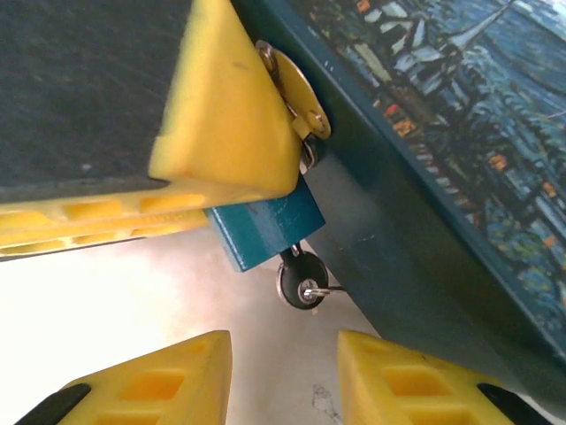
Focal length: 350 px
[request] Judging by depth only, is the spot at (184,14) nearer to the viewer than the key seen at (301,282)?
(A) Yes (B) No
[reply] A
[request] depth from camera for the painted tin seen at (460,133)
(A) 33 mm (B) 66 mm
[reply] B
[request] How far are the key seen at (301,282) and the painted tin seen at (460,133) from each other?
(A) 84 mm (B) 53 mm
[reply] B
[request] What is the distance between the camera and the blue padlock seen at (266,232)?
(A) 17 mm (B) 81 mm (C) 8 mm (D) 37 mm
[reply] B
